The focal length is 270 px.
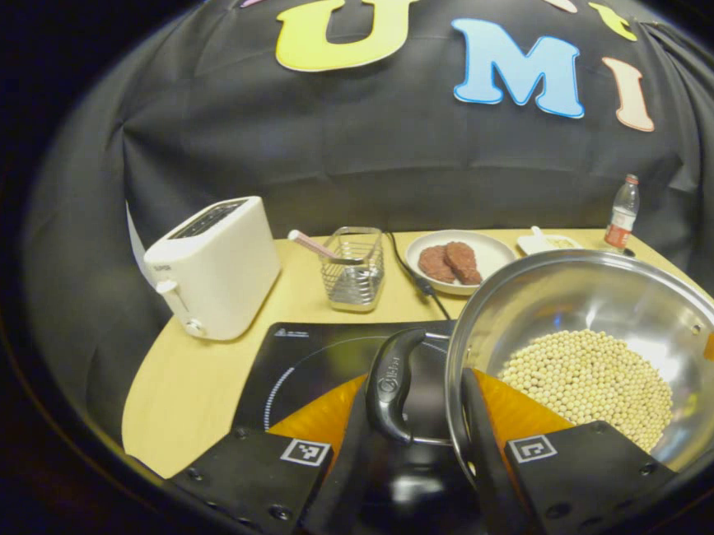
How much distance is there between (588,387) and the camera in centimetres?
13.4

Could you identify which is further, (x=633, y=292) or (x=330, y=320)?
(x=330, y=320)

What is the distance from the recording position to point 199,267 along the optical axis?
309mm

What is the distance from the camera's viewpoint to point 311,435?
3.38 inches

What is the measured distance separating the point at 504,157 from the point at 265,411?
71.9 cm

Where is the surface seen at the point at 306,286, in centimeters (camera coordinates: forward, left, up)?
(49.6, 9.7, -4.2)

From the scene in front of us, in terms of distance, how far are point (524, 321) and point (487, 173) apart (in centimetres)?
50.4

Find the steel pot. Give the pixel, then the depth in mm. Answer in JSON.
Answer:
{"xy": [595, 332], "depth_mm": 177}

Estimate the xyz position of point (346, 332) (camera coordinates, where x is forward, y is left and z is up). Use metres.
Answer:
(0.312, 0.015, -0.089)

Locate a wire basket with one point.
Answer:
(352,269)

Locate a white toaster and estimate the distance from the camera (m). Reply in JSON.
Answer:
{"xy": [217, 264], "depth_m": 0.338}

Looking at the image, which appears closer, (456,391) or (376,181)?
(456,391)

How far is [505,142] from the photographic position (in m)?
0.497

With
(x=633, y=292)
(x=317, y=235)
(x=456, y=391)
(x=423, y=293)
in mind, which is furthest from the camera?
(x=317, y=235)

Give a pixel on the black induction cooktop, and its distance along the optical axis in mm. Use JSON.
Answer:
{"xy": [316, 355], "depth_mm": 284}

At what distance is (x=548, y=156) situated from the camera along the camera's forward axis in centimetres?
49.1

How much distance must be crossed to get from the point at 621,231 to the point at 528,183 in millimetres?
291

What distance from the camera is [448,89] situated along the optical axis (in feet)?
1.466

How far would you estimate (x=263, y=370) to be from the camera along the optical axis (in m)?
0.269

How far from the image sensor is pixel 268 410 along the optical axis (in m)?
0.221

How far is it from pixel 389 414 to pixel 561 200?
2.504 feet
